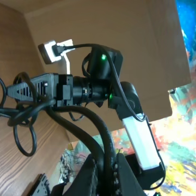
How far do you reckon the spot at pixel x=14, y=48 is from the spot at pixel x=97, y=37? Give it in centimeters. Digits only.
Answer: 41.4
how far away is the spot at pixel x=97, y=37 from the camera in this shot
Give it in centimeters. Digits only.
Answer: 95.7
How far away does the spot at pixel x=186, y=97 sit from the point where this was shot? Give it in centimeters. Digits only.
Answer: 241.2
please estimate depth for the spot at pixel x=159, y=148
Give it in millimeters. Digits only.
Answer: 2597
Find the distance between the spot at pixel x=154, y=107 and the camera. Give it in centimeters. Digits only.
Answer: 100.9
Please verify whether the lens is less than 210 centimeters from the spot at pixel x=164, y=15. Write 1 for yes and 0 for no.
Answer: 1
